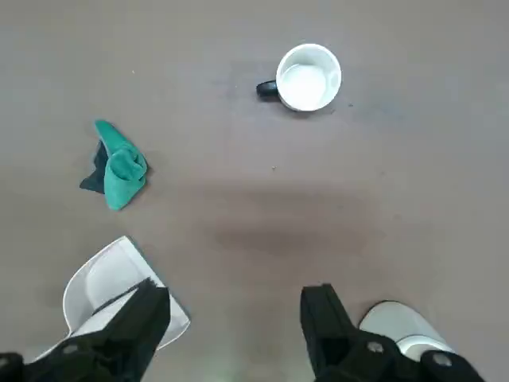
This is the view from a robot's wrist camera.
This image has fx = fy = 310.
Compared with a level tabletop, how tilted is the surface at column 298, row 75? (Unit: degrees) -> roughly 6 degrees
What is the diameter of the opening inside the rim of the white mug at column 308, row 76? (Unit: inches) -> roughly 3.5in
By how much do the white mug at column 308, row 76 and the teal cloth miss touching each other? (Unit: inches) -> roughly 9.1in
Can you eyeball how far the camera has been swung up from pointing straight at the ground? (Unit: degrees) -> roughly 12 degrees
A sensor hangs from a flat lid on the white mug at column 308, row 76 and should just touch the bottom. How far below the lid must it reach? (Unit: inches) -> roughly 2.8in
